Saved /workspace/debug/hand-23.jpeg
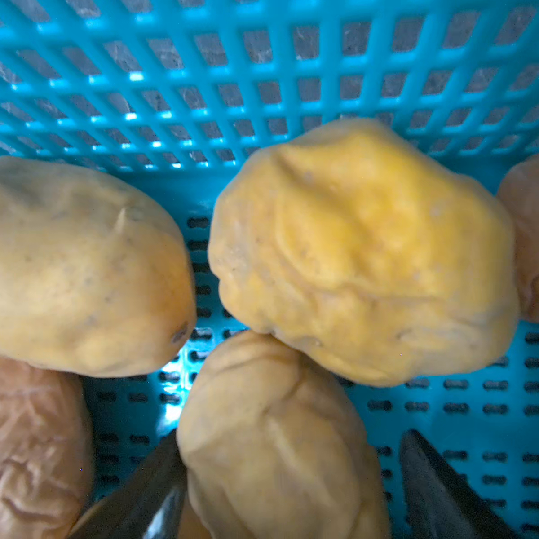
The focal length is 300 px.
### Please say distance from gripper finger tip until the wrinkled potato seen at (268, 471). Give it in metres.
about 0.028 m

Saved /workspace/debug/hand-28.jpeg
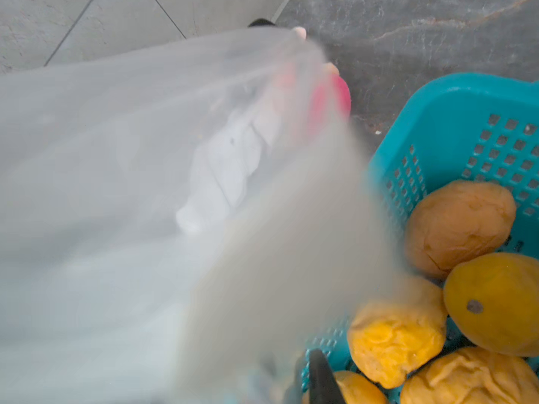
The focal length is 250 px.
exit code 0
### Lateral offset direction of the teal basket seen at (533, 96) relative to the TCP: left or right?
right

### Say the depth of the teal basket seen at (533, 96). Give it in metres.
about 0.153 m

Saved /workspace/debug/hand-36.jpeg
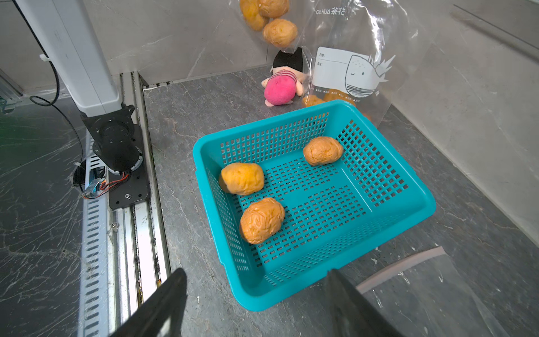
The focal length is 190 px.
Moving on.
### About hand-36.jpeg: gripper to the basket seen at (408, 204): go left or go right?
right

